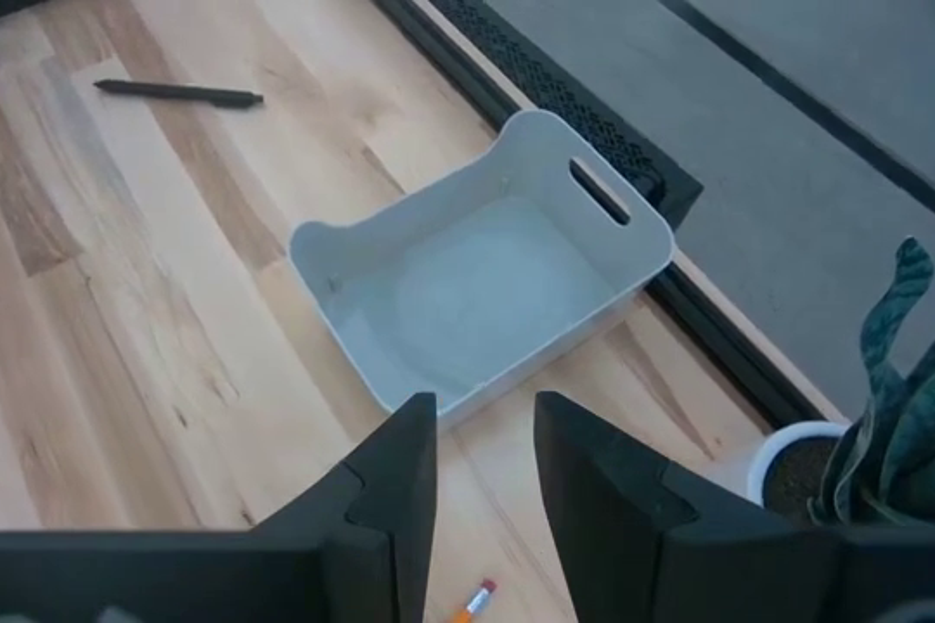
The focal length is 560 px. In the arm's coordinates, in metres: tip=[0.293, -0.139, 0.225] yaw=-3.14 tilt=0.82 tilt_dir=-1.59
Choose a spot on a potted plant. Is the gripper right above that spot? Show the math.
Potted plant: pixel (889, 469)
Going straight down, the gripper lands at: (435, 532)
Error right in the picture ≈ 0.168 m
Error up in the picture ≈ 0.011 m
Picture right, in the arm's axes = (cos(yaw), sin(yaw)) = (cos(-3.14), sin(-3.14)) = (-1.000, -0.002)
Picture up, in the arm's axes = (-sin(yaw), cos(yaw)) = (0.002, -1.000)
Move = error right * picture right + error up * picture up = 0.168 * (-1.000, -0.002) + 0.011 * (0.002, -1.000) = (-0.168, -0.011) m
New position = tip + move = (0.293, -0.139) + (-0.168, -0.011) = (0.125, -0.150) m
Distance to move = sqrt((-0.168)^2 + (-0.011)^2) = 0.168 m
Lined up (within 0.02 m)? 0.168 >= 0.02, so no
